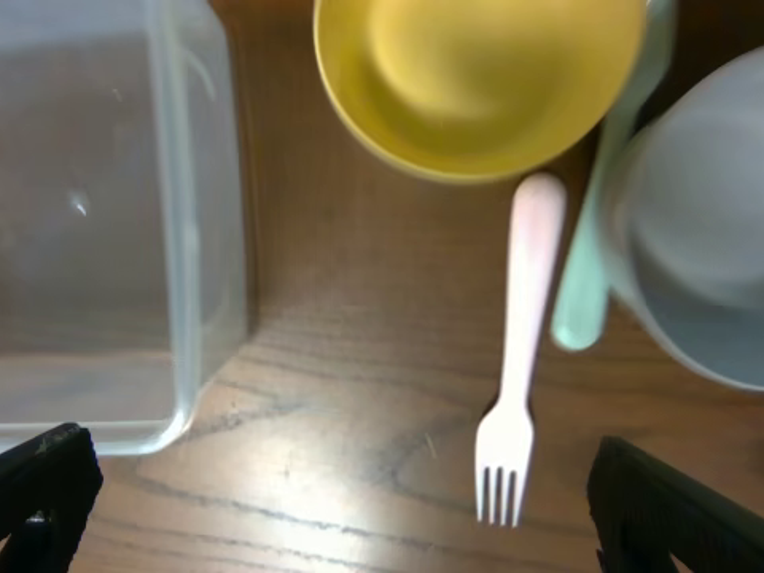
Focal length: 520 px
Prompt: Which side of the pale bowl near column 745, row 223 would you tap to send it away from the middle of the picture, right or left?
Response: left

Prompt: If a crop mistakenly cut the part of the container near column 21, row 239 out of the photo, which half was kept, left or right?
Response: right

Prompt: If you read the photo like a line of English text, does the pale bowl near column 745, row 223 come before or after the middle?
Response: after

